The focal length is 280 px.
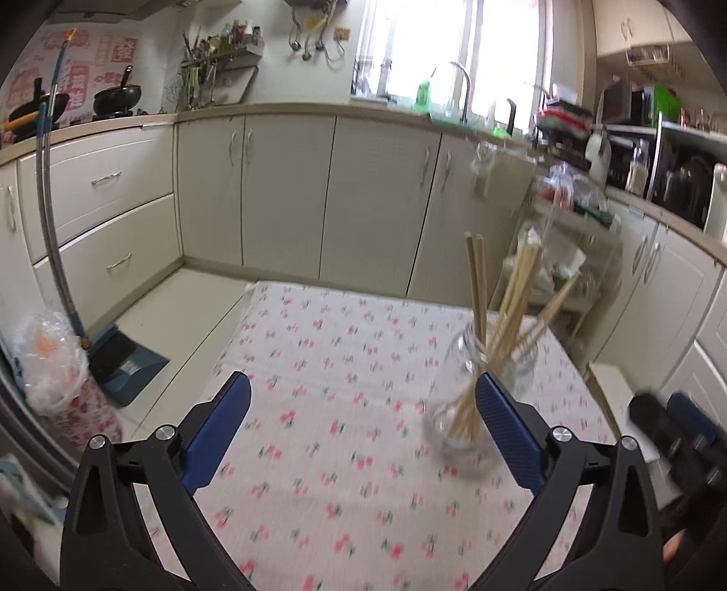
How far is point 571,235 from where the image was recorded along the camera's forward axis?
73.0 centimetres

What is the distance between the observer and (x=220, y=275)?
1233 mm

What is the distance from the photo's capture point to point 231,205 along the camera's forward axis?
1.056m

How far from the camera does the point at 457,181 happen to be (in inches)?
34.95

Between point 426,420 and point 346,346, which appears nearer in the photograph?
point 426,420

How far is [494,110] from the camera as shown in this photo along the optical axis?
1.173 metres

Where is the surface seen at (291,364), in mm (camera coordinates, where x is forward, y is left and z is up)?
(305, 79, -78)

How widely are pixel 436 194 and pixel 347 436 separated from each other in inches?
35.11

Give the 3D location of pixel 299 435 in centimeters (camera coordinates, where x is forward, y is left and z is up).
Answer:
(23.0, 5.7, -12.8)

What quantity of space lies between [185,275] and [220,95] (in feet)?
3.377

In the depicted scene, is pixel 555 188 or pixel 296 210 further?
pixel 296 210

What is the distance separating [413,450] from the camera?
234 millimetres

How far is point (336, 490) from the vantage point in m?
0.189

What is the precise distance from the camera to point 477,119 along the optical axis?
125.4 cm

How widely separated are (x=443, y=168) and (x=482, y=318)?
32.61 inches

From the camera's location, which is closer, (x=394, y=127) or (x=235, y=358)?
(x=235, y=358)

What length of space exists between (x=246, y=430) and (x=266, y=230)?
100.5 cm

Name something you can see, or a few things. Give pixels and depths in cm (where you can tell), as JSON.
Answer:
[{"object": "clear glass jar", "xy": [459, 408]}, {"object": "chopsticks", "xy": [509, 299], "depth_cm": 22.2}]
